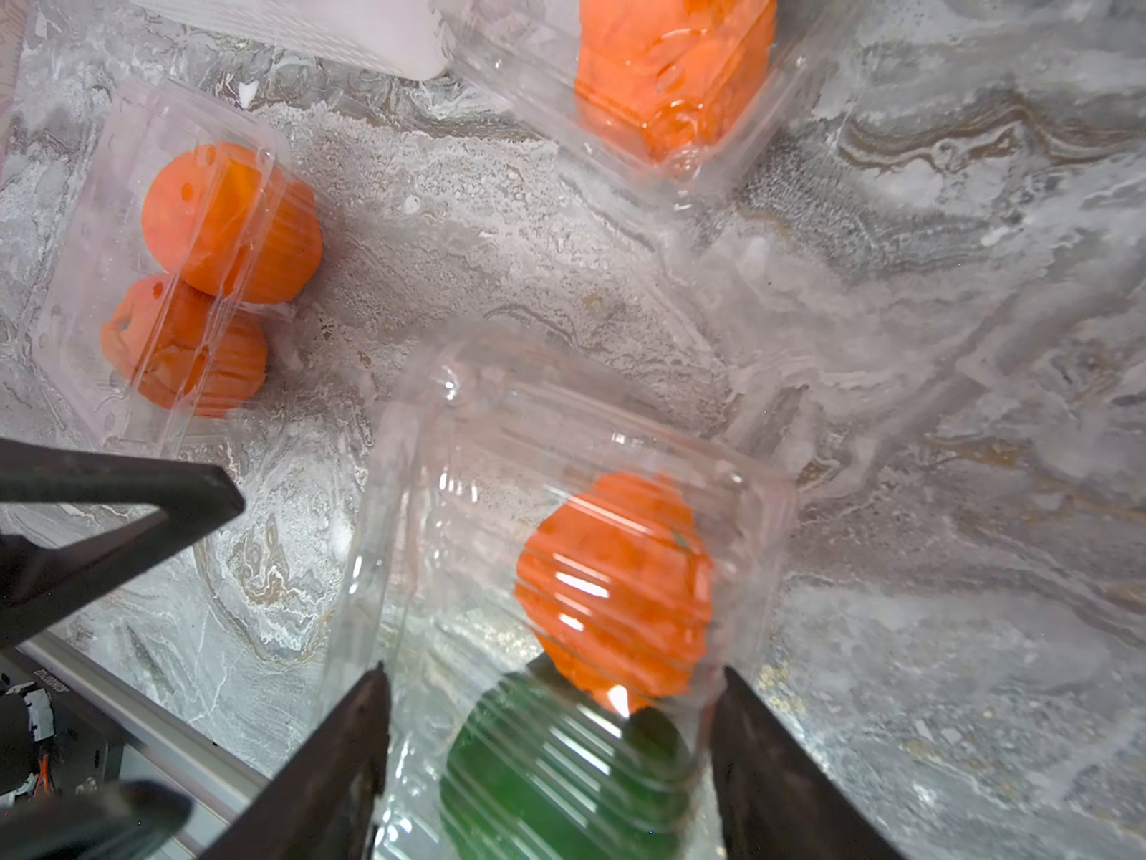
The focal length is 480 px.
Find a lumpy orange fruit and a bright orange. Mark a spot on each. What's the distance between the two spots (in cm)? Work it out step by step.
Lumpy orange fruit: at (152, 335), depth ≈ 23.0 cm
Bright orange: at (210, 180), depth ≈ 22.0 cm
Difference in the image plane ≈ 7.3 cm
Depth difference = 23.0 − 22.0 = 1.0 cm
Straight-line distance = √(difference in the image plane² + depth difference²) = √(7.3² + 1.0²) = 7.4 cm
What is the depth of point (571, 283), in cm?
21.9
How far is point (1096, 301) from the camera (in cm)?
14.7
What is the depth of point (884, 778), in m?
0.16
